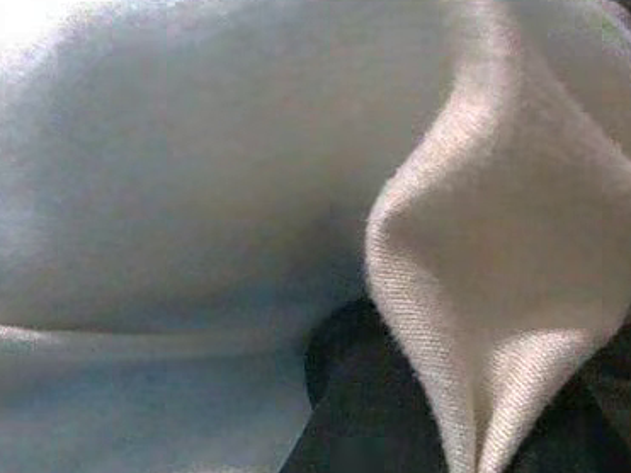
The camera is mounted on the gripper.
(1) Give me the depth of the surface at (x=255, y=416). Measure in centimetres.
Solution: 9.0 centimetres
(2) Depth of the surface at (x=126, y=284) from the viewer, in centimetres?
Solution: 8.0 centimetres
(3) Along the viewing direction, how far away is the surface at (x=2, y=230), in centimetres?
Solution: 7.6 centimetres
(4) Let me know the depth of the surface at (x=286, y=283). Measure in centimetres.
Solution: 8.2 centimetres
(5) Could you estimate how far the surface at (x=73, y=193) is from the camera, in centimetres?
Solution: 7.3 centimetres
